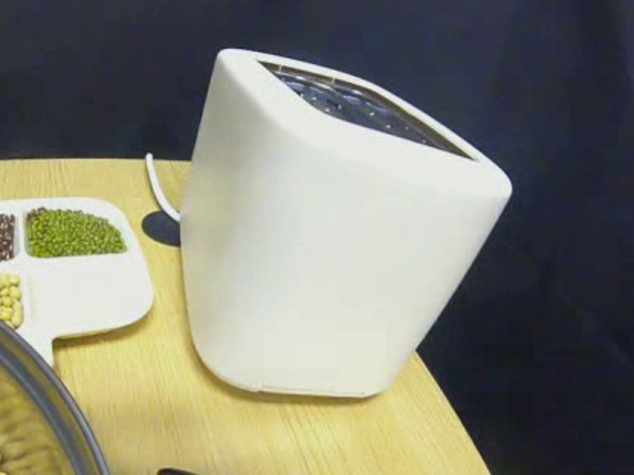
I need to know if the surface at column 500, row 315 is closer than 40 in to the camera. yes
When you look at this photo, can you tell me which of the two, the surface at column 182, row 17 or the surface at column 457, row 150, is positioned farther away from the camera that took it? the surface at column 182, row 17
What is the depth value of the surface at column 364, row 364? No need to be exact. 10 in
